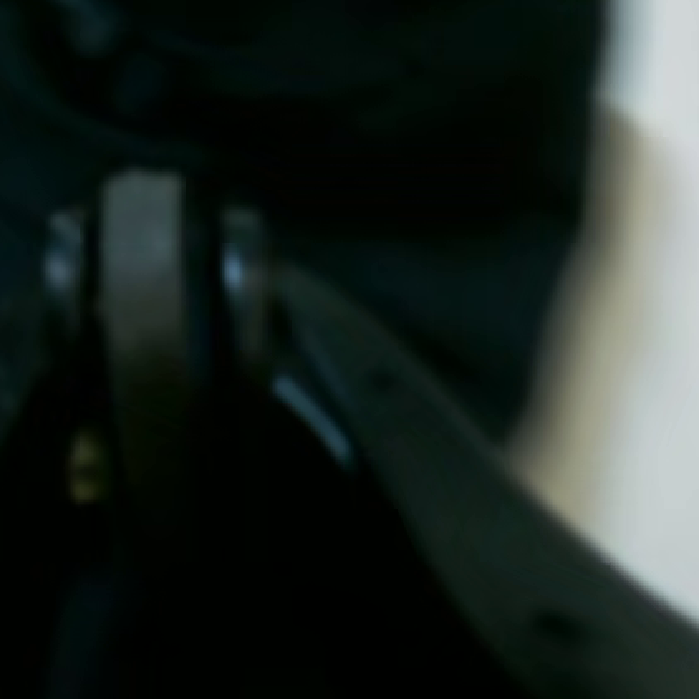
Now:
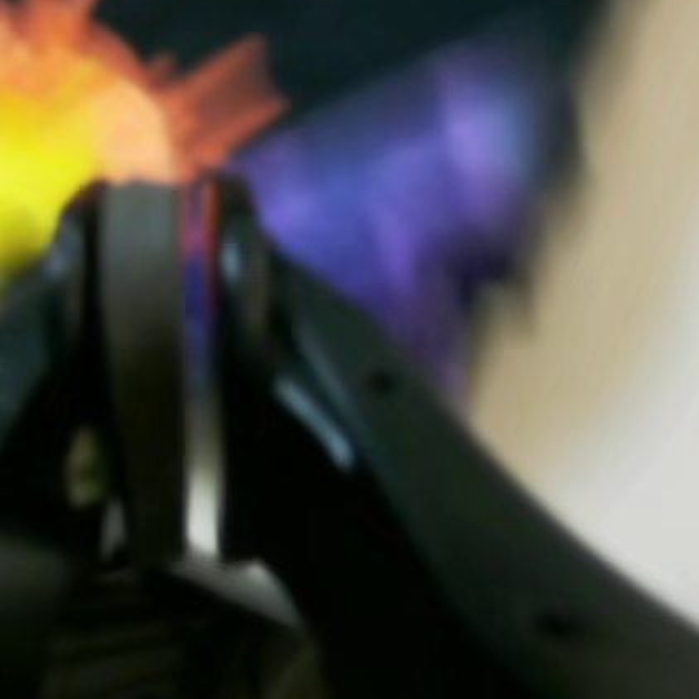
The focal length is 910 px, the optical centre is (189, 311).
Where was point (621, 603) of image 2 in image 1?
on the gripper
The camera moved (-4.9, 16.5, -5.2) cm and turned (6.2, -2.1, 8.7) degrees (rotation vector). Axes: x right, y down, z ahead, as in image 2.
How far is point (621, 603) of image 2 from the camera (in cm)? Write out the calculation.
Same point in image 1: it moves with the camera, so can't triangulate
Depth by eye ≈ 5.8 cm
